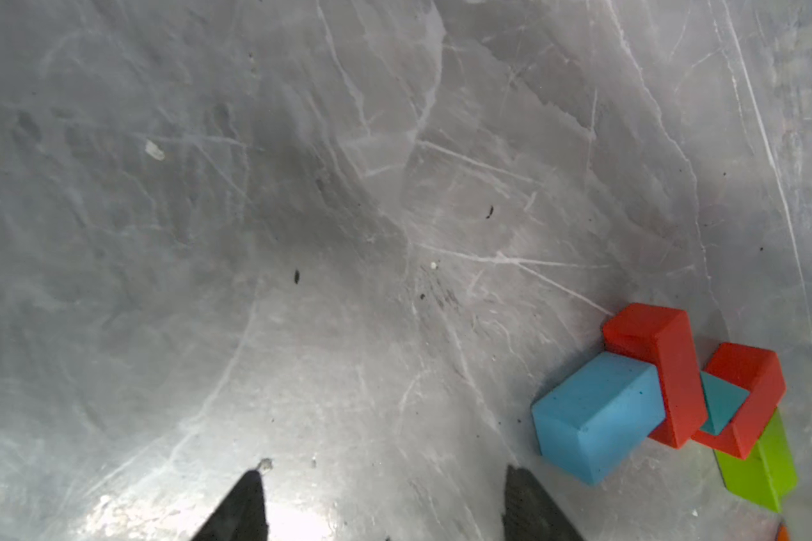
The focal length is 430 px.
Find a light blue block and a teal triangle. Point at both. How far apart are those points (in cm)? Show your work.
Light blue block: pixel (594, 415), depth ≈ 18.6 cm
Teal triangle: pixel (722, 403), depth ≈ 23.0 cm
Offset in the image plane ≈ 8.9 cm
Depth offset = 23.0 − 18.6 = 4.4 cm
Distance = √(offset in the image plane² + depth offset²) = √(8.9² + 4.4²) = 9.9 cm
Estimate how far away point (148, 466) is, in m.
0.13
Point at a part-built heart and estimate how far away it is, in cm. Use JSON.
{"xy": [681, 394], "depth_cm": 21.2}
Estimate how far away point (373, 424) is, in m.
0.17
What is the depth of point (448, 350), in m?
0.18
